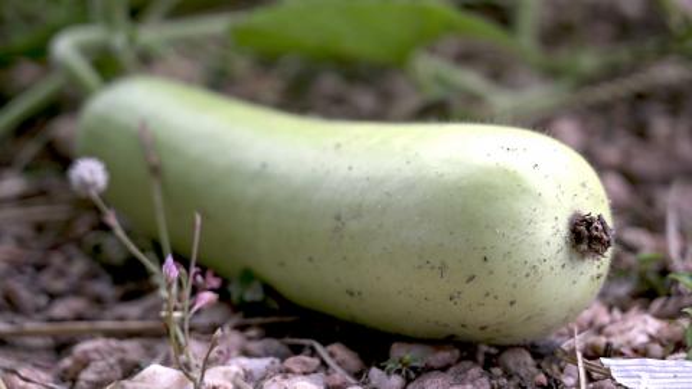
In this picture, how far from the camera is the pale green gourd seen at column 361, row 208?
About 21.6 inches.
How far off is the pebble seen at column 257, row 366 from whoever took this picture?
About 21.5 inches.
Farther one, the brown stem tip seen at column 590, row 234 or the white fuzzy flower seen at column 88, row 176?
The white fuzzy flower.
